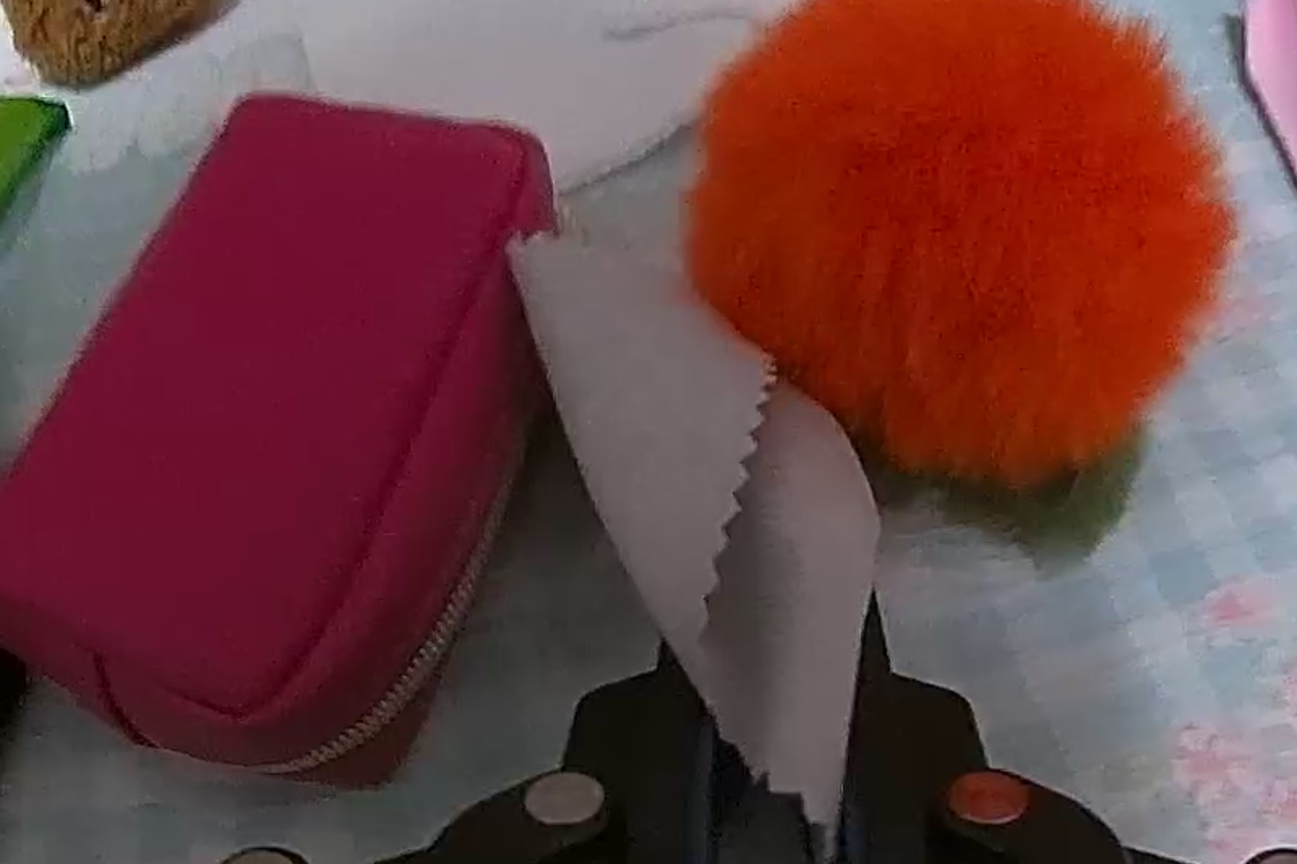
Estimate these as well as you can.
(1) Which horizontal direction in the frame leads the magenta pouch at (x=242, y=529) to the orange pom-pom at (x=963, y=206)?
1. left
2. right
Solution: 2
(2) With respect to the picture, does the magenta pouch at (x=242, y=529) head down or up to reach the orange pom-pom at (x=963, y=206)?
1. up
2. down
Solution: 1
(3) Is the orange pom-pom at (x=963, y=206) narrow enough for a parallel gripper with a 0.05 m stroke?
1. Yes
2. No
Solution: 2
